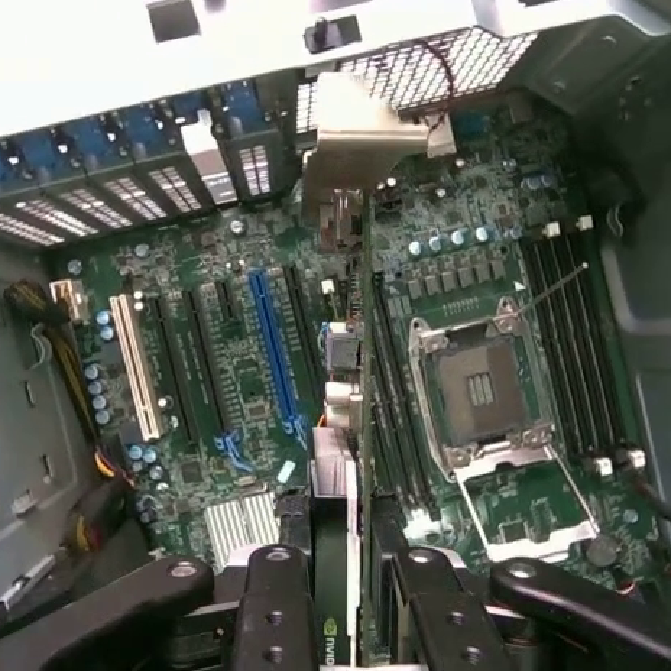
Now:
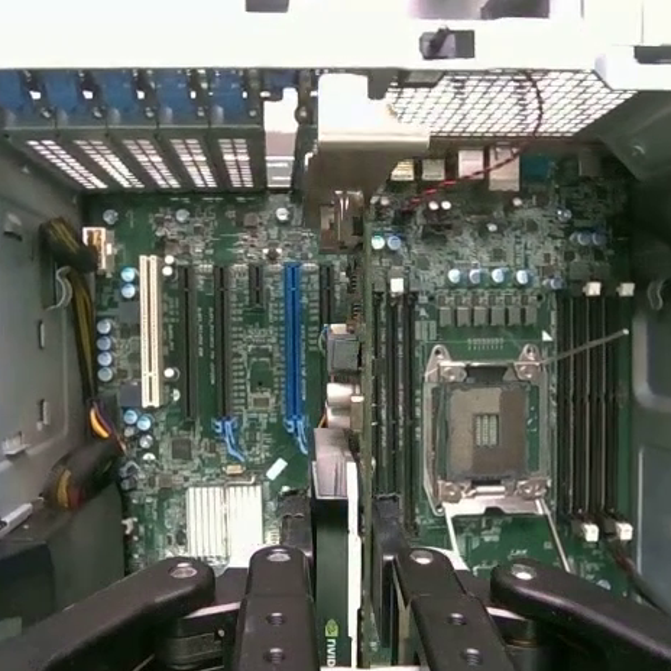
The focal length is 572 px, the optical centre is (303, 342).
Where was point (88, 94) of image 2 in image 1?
[14, 160]
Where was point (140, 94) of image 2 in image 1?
[63, 148]
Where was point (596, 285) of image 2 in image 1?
[554, 225]
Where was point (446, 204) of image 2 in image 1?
[391, 181]
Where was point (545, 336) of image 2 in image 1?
[518, 285]
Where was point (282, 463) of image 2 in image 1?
[291, 465]
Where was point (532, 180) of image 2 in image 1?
[471, 137]
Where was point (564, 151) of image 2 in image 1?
[495, 102]
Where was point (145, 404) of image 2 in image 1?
[146, 437]
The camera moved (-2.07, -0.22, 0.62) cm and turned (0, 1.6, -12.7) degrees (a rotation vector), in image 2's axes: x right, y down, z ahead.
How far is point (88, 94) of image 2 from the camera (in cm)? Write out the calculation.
In image 1: (14, 160)
Lens distortion: small
Without the rotation = (14, 160) rotated by (0, -1.6, 12.7) degrees = (42, 96)
Disparity in x = 42 − 88 = -46 px
Pixels from centre = 42 − 303 = -261 px
Depth = (focal length × move right − pixels from centre × move ahead) / disparity = (572 × (-2.07) − (-261) × 0.62) / (-46) = (-1184.04 − (-161.82)) / (-46) = -1022.22 / (-46) = 22.2 cm
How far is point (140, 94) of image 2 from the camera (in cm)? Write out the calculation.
In image 1: (63, 148)
Lens distortion: small
Without the rotation = (63, 148) rotated by (0, -1.6, 12.7) degrees = (93, 96)
Disparity in x = 93 − 140 = -47 px
Pixels from centre = 93 − 303 = -210 px
Depth = (focal length × move right − pixels from centre × move ahead) / disparity = (572 × (-2.07) − (-210) × 0.62) / (-47) = (-1184.04 − (-130.2)) / (-47) = -1053.84 / (-47) = 22.4 cm
